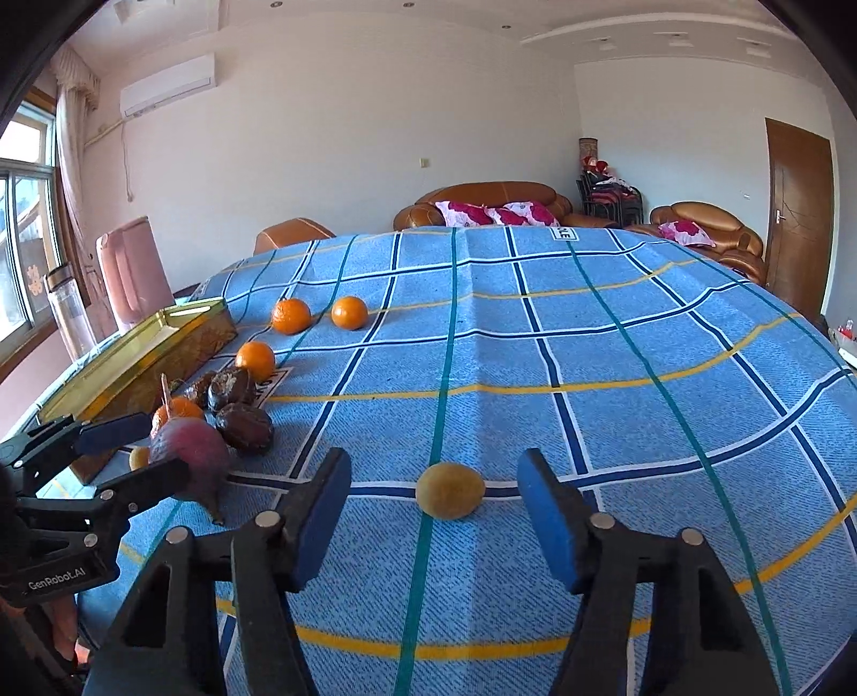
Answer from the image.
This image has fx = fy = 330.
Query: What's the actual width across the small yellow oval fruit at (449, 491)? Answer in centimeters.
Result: The small yellow oval fruit at (449, 491): about 3.0 cm.
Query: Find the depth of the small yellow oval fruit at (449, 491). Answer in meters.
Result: Around 0.130 m.
